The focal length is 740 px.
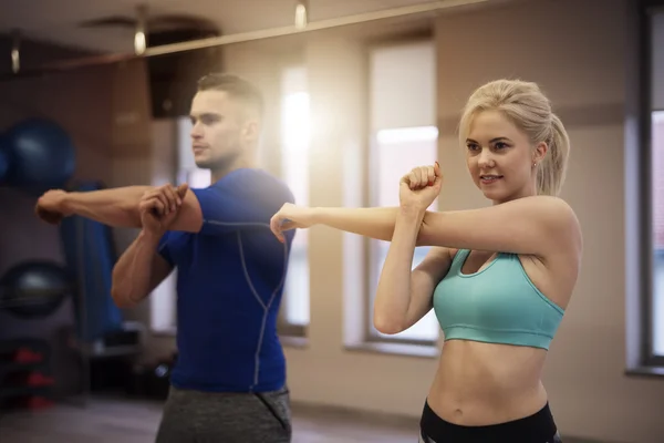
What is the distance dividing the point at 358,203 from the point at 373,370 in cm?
108

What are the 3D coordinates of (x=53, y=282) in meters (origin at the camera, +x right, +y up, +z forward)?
(-1.89, -0.42, 5.03)

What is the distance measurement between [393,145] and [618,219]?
138 cm

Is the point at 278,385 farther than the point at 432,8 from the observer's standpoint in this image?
No

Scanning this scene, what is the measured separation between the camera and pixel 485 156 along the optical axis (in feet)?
4.66

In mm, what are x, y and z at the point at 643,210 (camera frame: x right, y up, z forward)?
(1550, 52, 3680)

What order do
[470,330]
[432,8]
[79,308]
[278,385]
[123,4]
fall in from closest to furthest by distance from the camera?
[470,330] < [278,385] < [432,8] < [123,4] < [79,308]

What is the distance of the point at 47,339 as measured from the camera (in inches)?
218

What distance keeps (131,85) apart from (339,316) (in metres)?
2.67

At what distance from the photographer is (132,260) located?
2.09m

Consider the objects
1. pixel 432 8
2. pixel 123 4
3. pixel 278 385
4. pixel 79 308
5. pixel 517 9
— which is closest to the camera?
pixel 278 385

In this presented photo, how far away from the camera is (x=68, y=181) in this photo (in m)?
5.14

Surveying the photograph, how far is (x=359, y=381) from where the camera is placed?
4.81m

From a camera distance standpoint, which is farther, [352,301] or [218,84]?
[352,301]

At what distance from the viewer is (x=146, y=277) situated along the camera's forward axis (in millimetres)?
2100

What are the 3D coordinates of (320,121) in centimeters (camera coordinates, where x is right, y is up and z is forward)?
(-8, 67, 496)

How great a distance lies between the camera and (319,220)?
1.55m

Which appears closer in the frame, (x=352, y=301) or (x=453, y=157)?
(x=453, y=157)

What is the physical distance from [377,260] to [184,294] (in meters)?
2.98

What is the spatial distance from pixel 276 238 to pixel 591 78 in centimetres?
225

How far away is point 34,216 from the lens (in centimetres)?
553

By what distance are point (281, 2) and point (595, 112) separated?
1855 mm

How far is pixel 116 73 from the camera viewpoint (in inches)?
237
